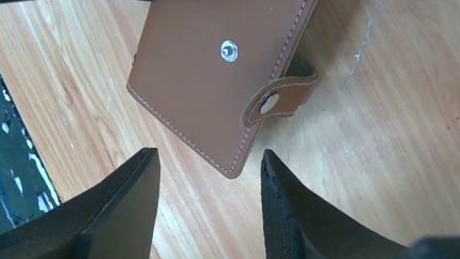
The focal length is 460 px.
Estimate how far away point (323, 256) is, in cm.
6.1
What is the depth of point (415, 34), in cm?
17.0
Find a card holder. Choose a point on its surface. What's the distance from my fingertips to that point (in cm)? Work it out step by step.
Where the fingertips would meet: at (206, 158), depth ≈ 14.9 cm
Card holder: at (220, 76), depth ≈ 19.4 cm
Forward = object depth - fingertip depth = 19.4 - 14.9 = 4.5 cm
Right of the fingertips ≈ 0.4 cm
Down from the fingertips ≈ -2.9 cm
Straight-line distance = √(forward² + right² + down²) = √(4.5² + 0.4² + (-2.9)²) = 5.4 cm
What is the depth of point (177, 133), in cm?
21.6
